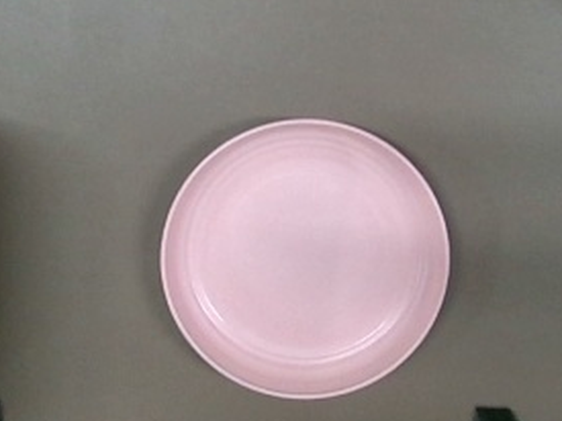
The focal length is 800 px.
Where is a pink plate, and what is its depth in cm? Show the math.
Position in the image: (305, 258)
Endpoints: (160, 259), (450, 259)
Apparent size = 450 - 160 = 290 px
Physical size ≈ 20.2 cm
Depth = focal length · physical size / apparent size = 800 · 20.2 / 290 = 55.7 cm
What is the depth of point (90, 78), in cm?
55.2
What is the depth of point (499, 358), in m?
0.579
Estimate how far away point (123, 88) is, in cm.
55.3
